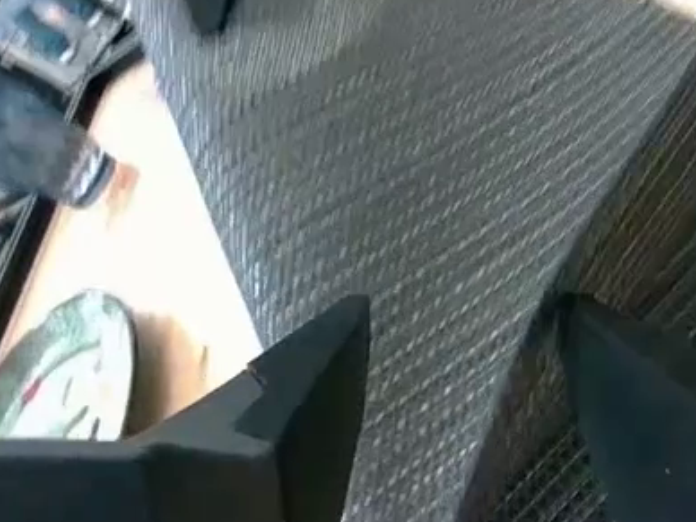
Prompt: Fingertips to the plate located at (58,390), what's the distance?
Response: around 37.9 centimeters

